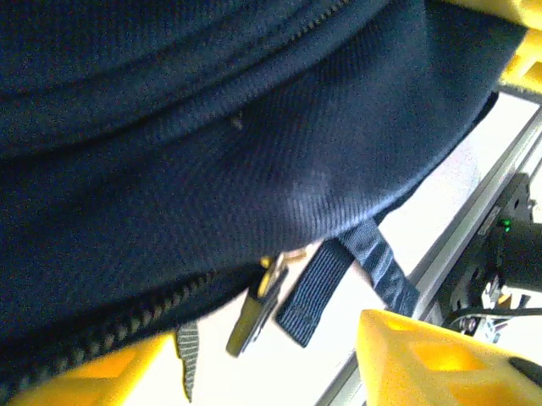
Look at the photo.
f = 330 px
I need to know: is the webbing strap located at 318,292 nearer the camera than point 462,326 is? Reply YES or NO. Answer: YES
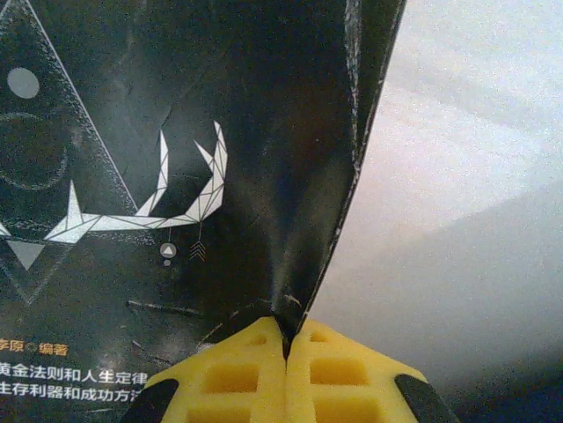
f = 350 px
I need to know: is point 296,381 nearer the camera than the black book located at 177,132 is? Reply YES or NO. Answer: YES
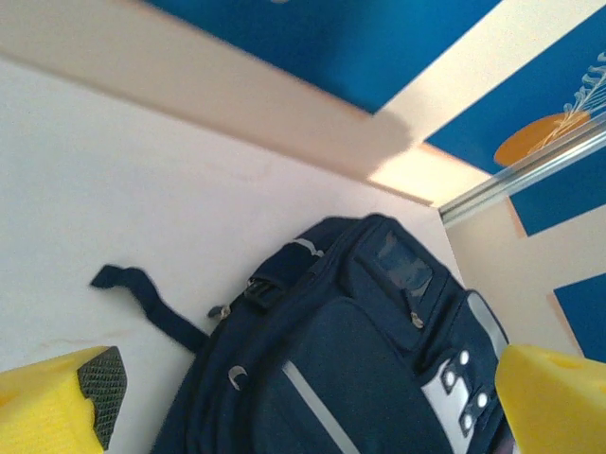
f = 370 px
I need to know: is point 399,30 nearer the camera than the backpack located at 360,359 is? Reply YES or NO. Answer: NO
